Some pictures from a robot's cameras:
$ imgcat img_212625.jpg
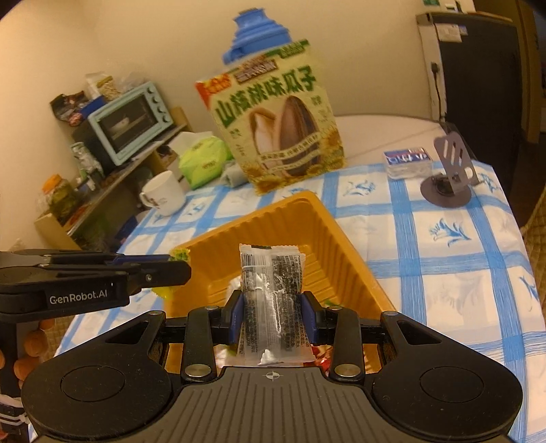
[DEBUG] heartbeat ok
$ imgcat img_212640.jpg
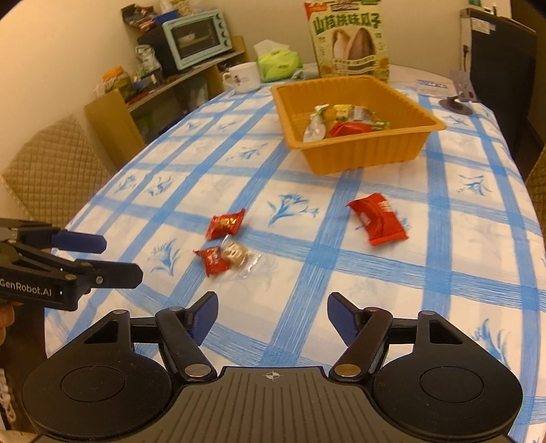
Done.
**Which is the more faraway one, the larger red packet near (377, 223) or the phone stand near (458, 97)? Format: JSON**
{"value": "phone stand"}

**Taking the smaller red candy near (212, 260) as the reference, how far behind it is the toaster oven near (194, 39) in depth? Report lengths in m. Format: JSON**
{"value_m": 0.791}

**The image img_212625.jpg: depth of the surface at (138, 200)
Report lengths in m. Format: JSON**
{"value_m": 1.326}

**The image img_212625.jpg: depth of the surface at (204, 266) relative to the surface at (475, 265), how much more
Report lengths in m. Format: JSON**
{"value_m": 0.120}

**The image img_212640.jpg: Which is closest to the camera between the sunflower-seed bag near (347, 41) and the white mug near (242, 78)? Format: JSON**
{"value": "sunflower-seed bag"}

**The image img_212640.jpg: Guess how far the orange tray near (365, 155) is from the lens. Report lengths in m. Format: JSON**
{"value_m": 0.302}

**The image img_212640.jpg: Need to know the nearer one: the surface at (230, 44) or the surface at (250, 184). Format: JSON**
{"value": "surface at (250, 184)"}

